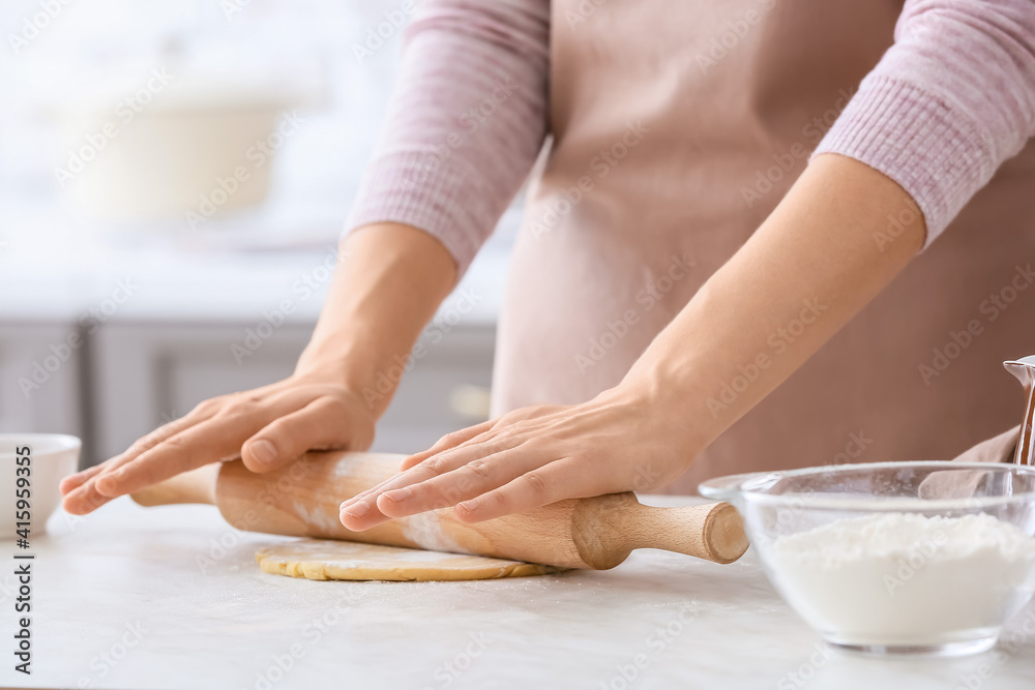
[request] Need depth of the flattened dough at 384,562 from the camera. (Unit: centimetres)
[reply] 91.3 centimetres
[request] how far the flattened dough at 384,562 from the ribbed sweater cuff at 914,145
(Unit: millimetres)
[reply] 385 millimetres
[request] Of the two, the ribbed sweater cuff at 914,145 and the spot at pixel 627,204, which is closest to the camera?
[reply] the ribbed sweater cuff at 914,145
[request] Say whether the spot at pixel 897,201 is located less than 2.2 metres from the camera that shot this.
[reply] yes
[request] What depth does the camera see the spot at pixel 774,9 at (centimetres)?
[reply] 110.9 centimetres
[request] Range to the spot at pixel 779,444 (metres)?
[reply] 1.138 metres
